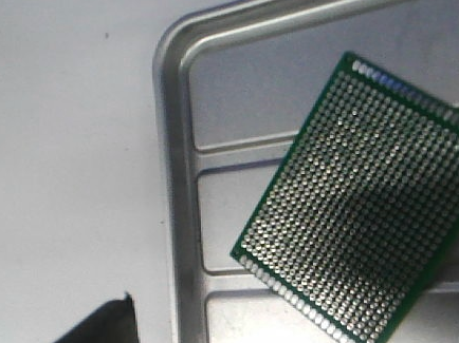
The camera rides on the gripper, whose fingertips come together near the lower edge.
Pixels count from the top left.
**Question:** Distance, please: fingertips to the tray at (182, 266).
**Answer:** about 86 millimeters

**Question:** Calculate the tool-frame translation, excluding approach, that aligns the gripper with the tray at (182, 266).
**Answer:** left: 43 millimeters, down: 23 millimeters

